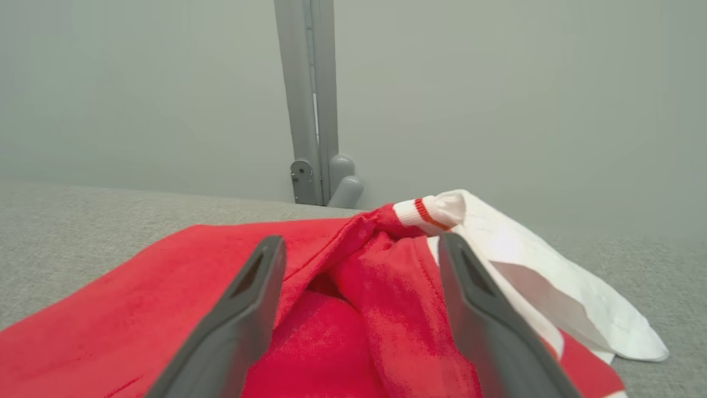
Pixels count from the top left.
Weighing the point at column 178, row 258 against the point at column 128, row 380 for camera distance, the nearer is the point at column 128, row 380.
The estimated depth of the point at column 79, row 162 from the camera is 69.2cm.
From where the picture was taken, the point at column 70, row 176 is about 71.1cm away.
Seen from the camera, of the point at column 21, row 199 and the point at column 34, row 340 the further one is the point at column 21, row 199.
Measured from the camera, the point at column 16, row 397 is 14.0cm away.
